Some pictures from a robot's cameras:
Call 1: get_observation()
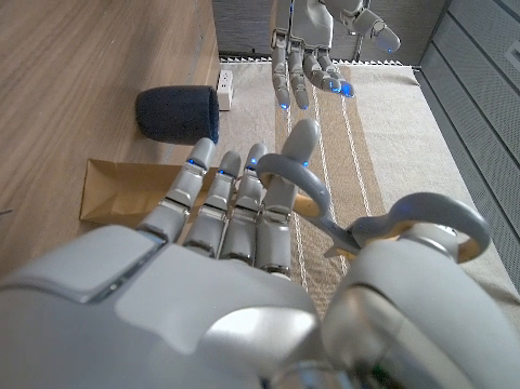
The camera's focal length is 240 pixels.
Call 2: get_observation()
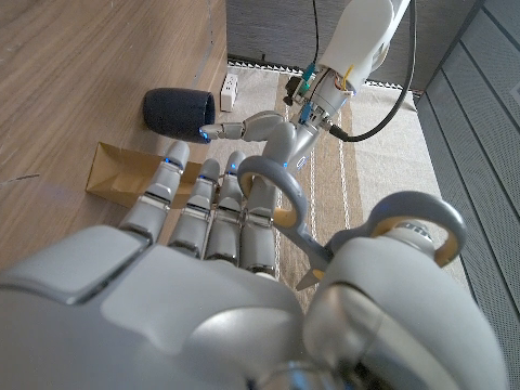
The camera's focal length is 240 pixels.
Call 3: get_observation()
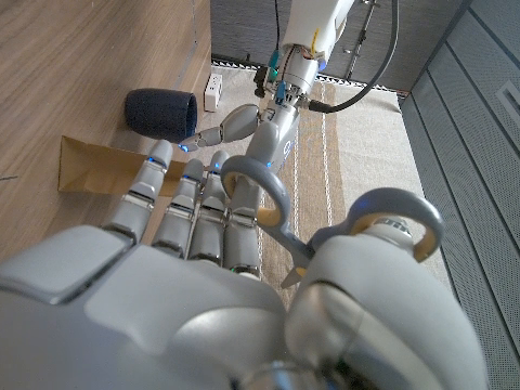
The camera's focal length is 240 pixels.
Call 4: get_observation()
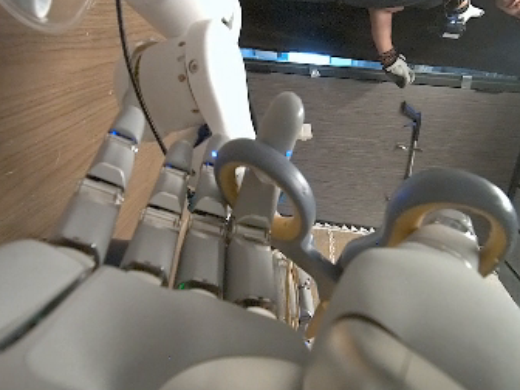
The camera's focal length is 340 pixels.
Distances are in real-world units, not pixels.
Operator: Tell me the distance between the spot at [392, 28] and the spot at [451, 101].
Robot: 50 cm.
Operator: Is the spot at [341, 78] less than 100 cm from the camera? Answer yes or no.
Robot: No.
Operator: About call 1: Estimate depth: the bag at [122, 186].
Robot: 27 cm.
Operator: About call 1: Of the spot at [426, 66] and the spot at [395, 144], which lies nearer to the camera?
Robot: The spot at [395, 144].
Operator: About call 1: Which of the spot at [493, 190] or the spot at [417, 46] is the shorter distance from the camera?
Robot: The spot at [493, 190].
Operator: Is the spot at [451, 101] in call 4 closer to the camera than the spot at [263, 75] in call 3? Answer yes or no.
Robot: No.
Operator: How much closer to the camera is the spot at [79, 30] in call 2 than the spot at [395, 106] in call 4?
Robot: 176 cm.
